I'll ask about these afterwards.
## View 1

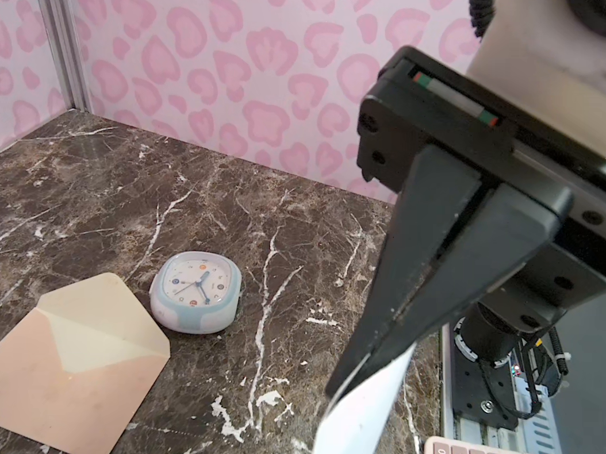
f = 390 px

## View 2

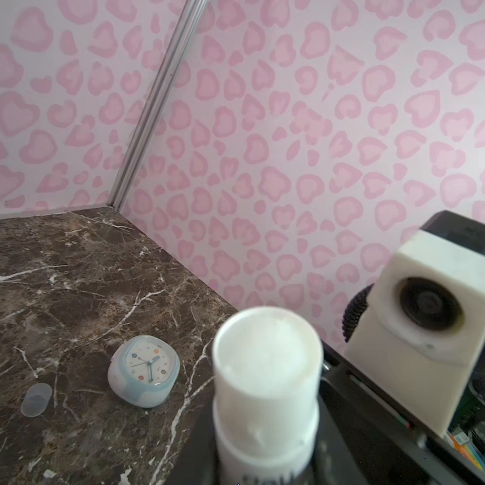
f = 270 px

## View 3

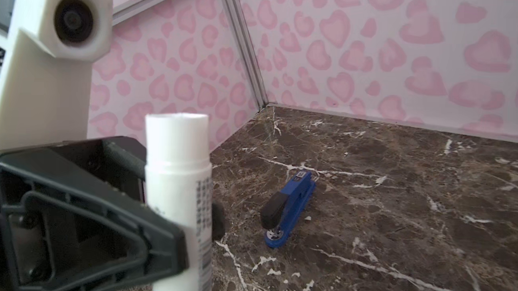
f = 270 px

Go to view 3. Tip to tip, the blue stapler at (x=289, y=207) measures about 5.6 in.
